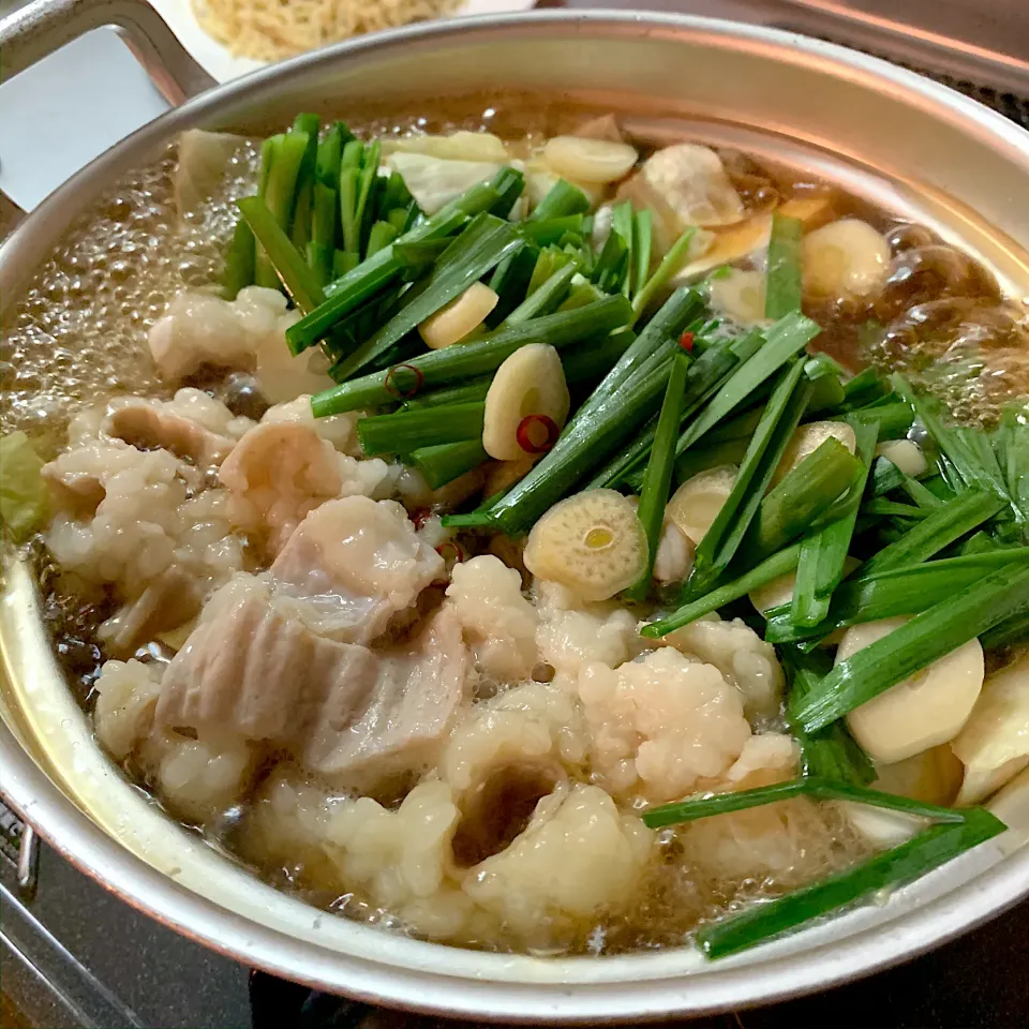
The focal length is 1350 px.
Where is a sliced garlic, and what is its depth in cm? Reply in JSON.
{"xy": [914, 699], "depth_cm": 19.7}
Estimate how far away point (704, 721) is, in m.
0.197
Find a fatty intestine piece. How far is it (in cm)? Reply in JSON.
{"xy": [314, 687], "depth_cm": 21.0}
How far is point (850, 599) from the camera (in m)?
0.207
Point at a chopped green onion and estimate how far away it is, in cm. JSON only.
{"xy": [478, 354], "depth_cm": 23.7}
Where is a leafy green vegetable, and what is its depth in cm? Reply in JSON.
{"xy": [849, 885], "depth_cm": 18.9}
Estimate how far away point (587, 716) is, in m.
0.205
